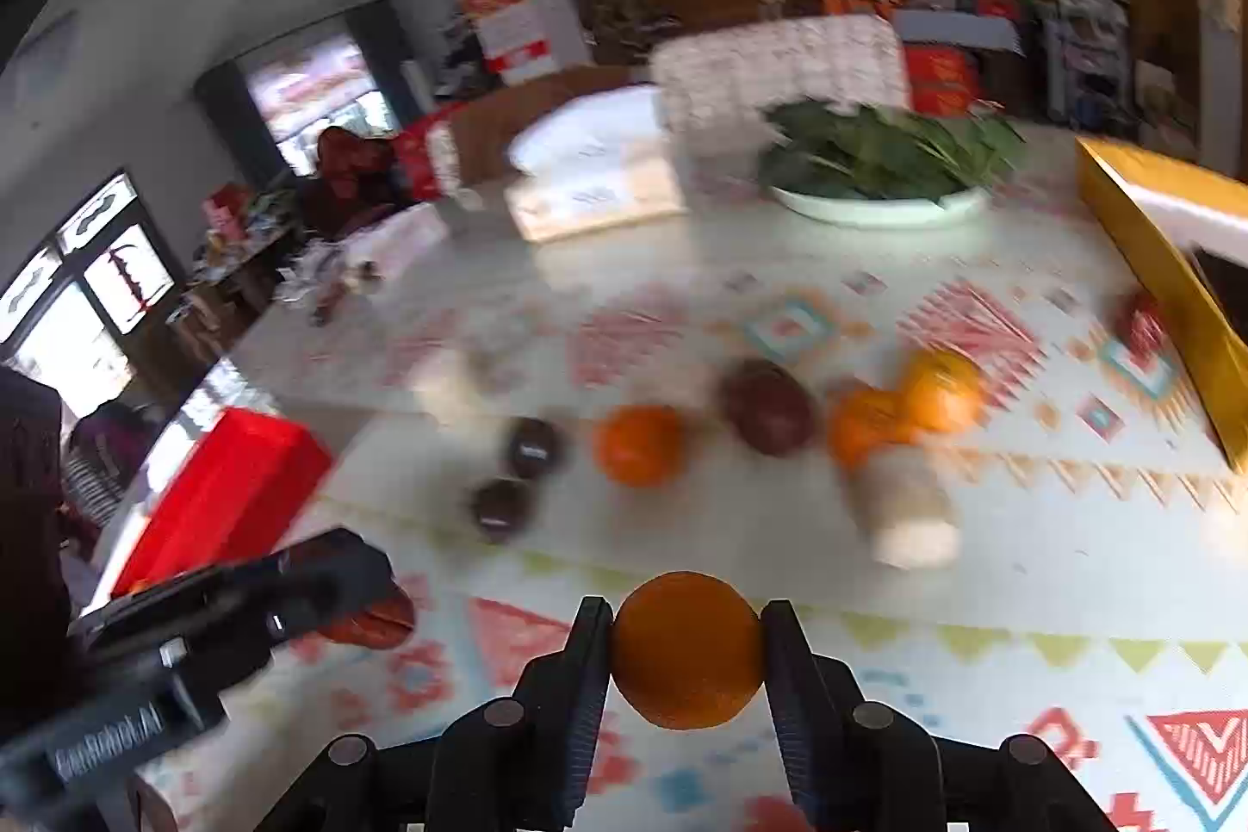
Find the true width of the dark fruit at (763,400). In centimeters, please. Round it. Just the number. 3
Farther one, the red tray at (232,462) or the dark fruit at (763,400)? red tray
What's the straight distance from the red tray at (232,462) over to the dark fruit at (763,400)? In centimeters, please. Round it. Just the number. 47
